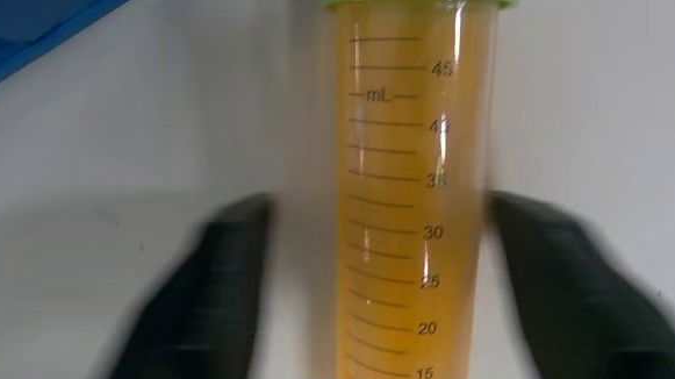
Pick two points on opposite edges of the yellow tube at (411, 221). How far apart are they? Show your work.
True span ≈ 3.0 cm
Edges: (339, 221), (481, 221)
Apparent span = 481 - 339 = 142 px
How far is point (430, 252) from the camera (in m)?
0.091
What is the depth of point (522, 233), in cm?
9.0
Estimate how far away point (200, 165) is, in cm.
11.2
